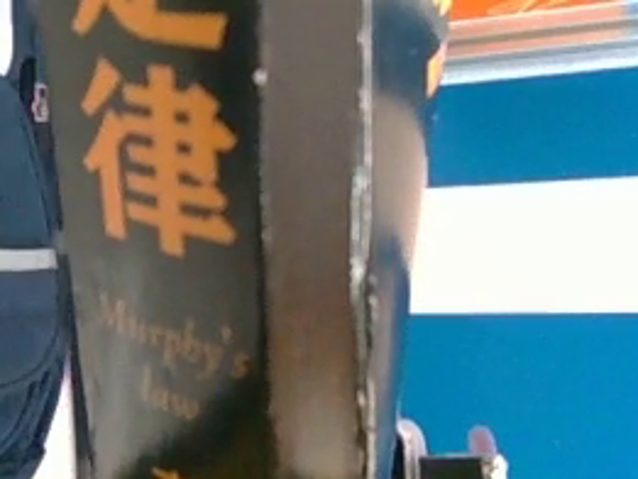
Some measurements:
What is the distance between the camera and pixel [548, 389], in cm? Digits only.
77.4
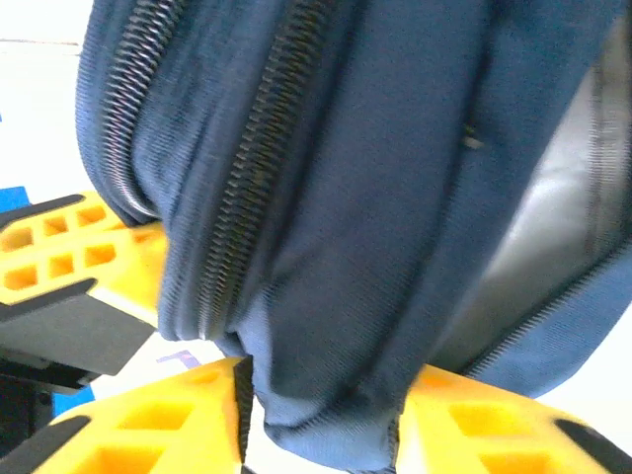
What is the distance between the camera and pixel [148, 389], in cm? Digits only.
7.2
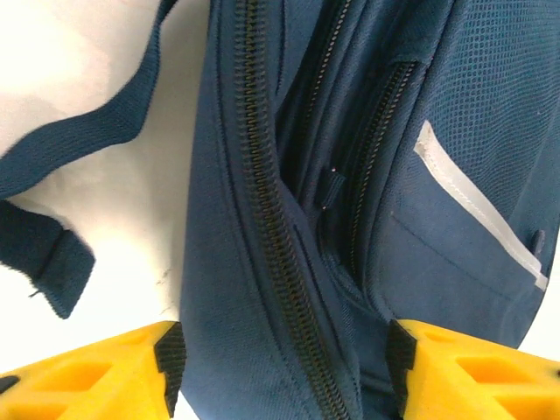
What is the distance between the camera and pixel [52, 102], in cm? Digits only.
10.5
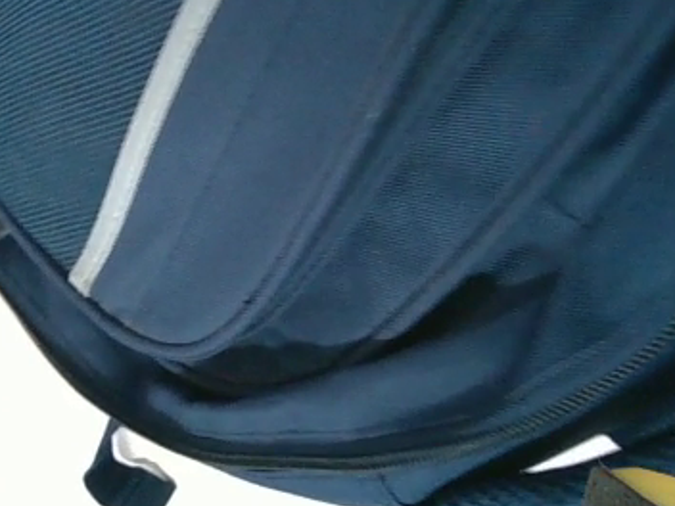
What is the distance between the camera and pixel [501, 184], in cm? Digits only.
17.5
